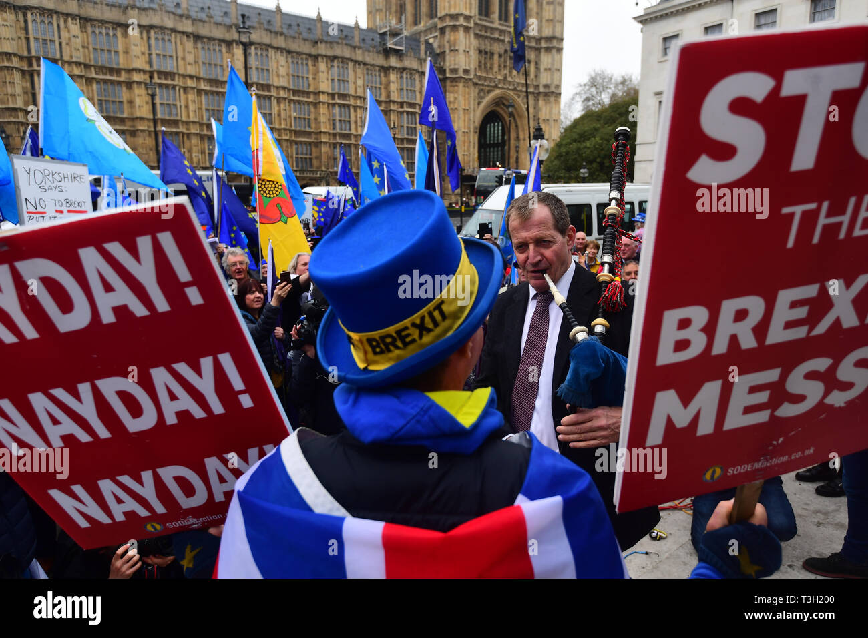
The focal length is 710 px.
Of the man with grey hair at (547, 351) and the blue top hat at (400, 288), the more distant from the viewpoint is the man with grey hair.
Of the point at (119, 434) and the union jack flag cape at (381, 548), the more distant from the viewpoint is the point at (119, 434).
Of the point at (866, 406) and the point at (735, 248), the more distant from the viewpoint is the point at (866, 406).
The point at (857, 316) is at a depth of 120 centimeters.
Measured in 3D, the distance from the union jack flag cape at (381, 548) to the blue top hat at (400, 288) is 39 centimeters.
